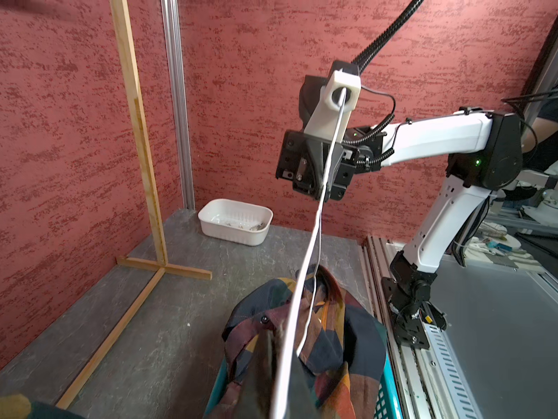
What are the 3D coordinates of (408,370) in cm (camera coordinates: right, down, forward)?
(26.4, 30.9, 49.1)

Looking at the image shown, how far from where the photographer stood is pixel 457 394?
463 mm

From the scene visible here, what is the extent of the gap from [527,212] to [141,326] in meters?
1.625

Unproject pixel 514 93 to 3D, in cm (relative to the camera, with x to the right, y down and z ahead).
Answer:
(63.0, -29.1, 64.4)

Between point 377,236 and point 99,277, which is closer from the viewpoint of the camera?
point 99,277

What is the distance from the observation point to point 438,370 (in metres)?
0.496

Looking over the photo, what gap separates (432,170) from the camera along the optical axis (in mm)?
765

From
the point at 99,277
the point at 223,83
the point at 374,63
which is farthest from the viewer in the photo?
the point at 223,83

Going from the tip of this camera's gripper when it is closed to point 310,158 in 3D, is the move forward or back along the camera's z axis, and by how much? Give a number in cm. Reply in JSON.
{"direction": "forward", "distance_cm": 18.3}

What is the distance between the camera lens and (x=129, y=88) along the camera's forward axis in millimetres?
429

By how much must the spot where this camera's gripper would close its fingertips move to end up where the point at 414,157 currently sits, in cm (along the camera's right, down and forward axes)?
(22.8, -13.1, 30.2)

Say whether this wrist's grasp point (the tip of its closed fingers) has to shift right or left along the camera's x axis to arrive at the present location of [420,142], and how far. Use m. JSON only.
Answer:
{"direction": "right", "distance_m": 0.230}

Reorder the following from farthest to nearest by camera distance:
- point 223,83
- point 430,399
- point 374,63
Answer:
point 223,83 → point 374,63 → point 430,399

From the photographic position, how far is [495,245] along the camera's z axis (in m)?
0.902

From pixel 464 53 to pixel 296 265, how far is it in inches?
27.66

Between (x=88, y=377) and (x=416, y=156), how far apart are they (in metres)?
0.682

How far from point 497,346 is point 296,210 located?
25.21 inches

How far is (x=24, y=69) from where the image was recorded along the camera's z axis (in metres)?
0.381

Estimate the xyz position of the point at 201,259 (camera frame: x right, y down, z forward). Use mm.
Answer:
(-237, 141, 707)

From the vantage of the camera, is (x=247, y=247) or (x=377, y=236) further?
(x=377, y=236)

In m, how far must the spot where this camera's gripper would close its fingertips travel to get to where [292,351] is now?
0.019

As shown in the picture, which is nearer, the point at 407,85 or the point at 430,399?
the point at 430,399

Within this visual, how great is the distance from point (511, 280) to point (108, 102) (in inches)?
49.18

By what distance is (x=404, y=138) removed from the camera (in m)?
0.378

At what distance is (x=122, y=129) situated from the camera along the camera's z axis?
602mm

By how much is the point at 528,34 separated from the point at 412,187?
0.429 m

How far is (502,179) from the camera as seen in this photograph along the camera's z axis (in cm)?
41.4
